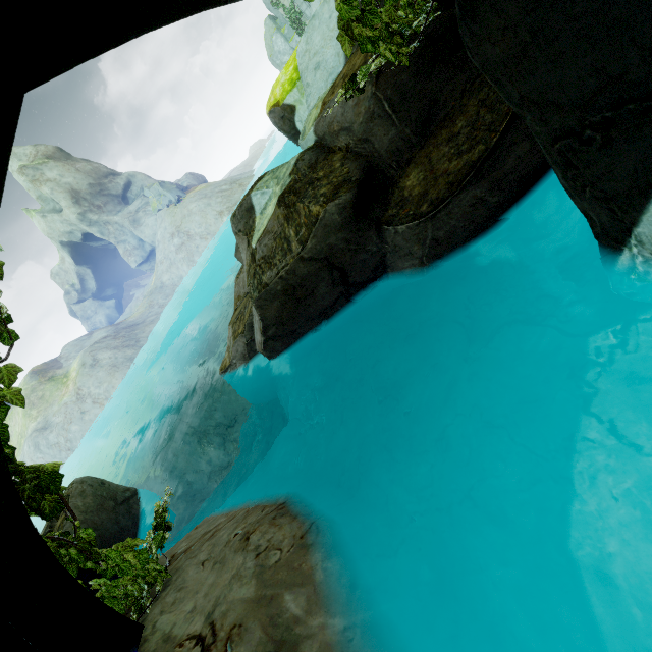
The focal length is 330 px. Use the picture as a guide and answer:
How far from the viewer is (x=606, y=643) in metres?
2.03

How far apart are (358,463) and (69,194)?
219 feet

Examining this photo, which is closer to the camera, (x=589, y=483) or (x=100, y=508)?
(x=589, y=483)

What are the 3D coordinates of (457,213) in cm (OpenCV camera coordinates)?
(148, -127, 367)

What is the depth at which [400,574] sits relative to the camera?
2.85 meters

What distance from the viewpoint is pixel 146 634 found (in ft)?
9.93

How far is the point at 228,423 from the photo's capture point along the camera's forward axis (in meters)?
25.6

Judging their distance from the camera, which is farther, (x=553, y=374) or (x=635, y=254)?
(x=553, y=374)

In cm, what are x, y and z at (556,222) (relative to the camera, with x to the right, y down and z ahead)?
(262, -117, 370)

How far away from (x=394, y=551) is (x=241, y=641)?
1.45 metres

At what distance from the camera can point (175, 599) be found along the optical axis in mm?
3281

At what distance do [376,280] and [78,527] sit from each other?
451 cm

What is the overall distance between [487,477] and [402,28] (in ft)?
14.1

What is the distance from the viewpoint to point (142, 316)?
4312cm

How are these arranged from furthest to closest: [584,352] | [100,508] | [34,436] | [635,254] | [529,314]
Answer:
[34,436], [100,508], [529,314], [584,352], [635,254]

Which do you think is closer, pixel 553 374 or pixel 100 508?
pixel 553 374

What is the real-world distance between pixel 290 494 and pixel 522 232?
14.1 ft

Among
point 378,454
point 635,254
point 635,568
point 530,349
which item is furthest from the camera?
point 378,454

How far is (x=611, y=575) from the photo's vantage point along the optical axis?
2172mm

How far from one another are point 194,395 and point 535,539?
27.6 m

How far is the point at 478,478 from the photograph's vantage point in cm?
288

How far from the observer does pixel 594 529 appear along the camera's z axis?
7.52 ft

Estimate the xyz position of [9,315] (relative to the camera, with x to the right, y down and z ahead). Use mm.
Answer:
(-2329, -79, 2400)
